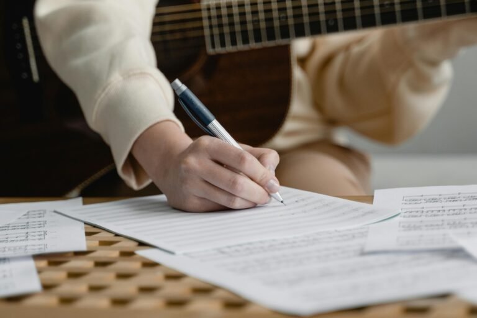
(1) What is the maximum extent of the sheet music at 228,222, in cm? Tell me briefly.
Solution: 30.4cm or so.
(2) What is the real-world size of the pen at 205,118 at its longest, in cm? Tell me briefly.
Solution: Somewhere around 16.3cm.
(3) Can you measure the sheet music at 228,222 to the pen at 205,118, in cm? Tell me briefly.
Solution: It's about 12.7cm.
